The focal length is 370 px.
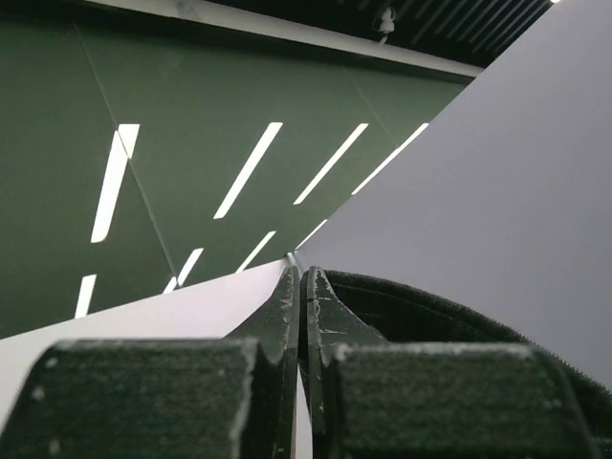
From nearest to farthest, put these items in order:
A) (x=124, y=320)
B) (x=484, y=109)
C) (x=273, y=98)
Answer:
(x=484, y=109) < (x=124, y=320) < (x=273, y=98)

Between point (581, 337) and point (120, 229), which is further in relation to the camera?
point (120, 229)

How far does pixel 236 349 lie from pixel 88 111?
102.4 centimetres

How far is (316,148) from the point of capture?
1290 millimetres

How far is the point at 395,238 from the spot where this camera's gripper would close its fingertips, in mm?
539

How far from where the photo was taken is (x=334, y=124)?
1.37m

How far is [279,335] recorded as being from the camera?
80 millimetres

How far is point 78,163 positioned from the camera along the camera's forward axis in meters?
0.83

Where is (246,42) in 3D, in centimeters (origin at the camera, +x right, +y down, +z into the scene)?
(-19.9, -59.8, 118.7)

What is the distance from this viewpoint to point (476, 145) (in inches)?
20.84

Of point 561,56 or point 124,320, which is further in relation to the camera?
point 124,320

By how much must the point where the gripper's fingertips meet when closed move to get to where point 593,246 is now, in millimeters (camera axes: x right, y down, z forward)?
(327, 2, 268)

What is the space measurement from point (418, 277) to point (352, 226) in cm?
17.2

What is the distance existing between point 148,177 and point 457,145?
72.1cm

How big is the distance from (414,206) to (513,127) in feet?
0.63

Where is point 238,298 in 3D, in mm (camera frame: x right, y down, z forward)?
(-147, 147, 781)

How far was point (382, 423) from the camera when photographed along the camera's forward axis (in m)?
0.03

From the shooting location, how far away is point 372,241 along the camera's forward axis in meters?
0.71

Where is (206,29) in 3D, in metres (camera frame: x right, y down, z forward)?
(-0.307, -0.599, 1.108)

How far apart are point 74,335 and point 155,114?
0.59m

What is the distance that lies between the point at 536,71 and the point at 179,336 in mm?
697

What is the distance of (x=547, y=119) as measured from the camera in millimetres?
451

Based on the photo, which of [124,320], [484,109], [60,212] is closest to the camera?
[484,109]

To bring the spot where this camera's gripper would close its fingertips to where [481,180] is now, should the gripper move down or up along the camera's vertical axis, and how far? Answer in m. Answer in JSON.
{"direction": "up", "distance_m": 0.087}

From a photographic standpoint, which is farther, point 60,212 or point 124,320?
point 60,212

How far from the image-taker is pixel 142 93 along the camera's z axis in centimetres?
95.1

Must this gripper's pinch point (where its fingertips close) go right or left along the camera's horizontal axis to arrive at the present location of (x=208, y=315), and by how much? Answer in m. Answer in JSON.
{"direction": "left", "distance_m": 0.195}
